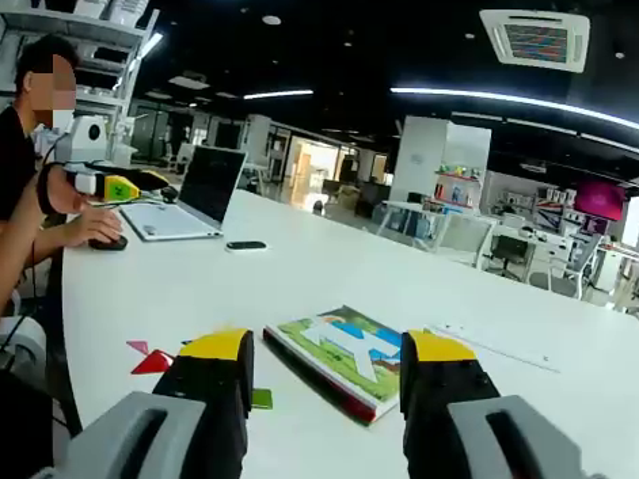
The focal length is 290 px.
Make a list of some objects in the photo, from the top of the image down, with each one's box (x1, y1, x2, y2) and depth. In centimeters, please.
silver laptop: [121, 147, 246, 242]; 89.7 cm
white office chair: [415, 213, 497, 270]; 201.4 cm
colorful picture book: [263, 305, 402, 423]; 34.0 cm
red triangle piece: [132, 350, 171, 375]; 26.5 cm

